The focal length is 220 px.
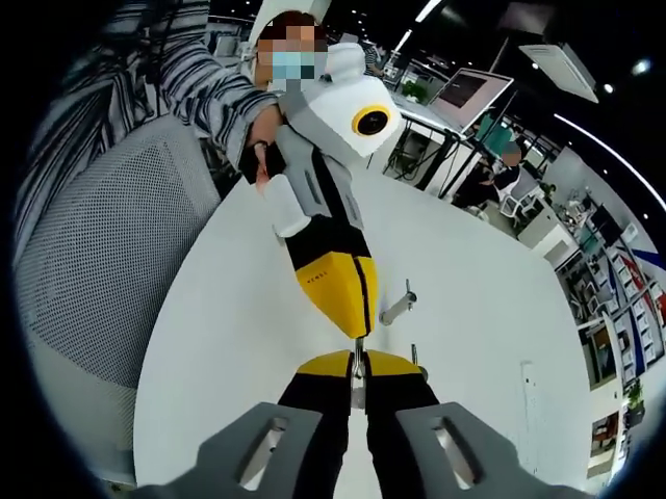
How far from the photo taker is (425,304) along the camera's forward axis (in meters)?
0.306

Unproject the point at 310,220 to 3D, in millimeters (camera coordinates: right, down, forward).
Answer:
(-18, -17, 110)

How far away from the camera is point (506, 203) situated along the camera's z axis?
77.91 inches

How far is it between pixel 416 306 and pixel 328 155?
235 mm

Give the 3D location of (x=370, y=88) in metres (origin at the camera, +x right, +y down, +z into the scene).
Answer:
(0.015, -0.103, 0.107)

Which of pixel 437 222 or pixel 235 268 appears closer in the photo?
pixel 235 268

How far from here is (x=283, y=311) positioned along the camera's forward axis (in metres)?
0.233

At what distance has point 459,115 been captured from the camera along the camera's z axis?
1.551 ft

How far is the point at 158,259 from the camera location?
202mm

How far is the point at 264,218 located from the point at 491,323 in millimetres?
426

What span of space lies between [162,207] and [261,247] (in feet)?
0.492

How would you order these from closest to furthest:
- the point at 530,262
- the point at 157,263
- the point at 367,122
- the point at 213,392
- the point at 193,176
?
1. the point at 367,122
2. the point at 213,392
3. the point at 157,263
4. the point at 193,176
5. the point at 530,262

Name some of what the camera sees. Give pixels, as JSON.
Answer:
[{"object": "cotter pin", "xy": [359, 351]}]

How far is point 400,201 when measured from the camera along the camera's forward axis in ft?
1.519

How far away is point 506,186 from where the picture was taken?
1.778 m

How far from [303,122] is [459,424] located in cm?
16.1

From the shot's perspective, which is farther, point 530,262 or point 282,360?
point 530,262

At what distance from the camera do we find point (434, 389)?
22.3cm
